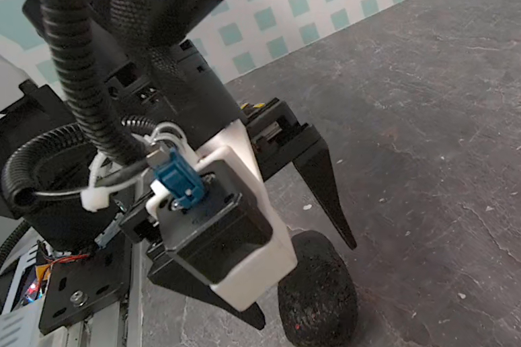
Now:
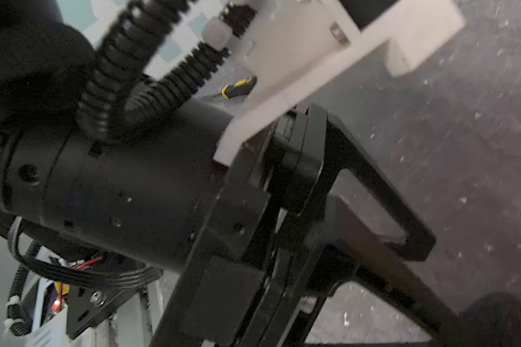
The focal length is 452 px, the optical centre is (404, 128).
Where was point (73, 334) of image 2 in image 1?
[45, 330]
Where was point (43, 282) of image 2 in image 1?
[23, 260]
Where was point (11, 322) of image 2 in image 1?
out of view
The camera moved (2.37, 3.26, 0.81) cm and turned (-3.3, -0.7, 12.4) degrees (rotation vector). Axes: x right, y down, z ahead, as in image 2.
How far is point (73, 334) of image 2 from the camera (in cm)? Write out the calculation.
In image 1: (45, 330)
Lens distortion: small, but non-square pixels can throw off triangulation
Depth ≈ 37.5 cm
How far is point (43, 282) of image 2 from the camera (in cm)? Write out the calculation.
In image 1: (23, 260)
Lens distortion: small, but non-square pixels can throw off triangulation
Depth ≈ 46.6 cm
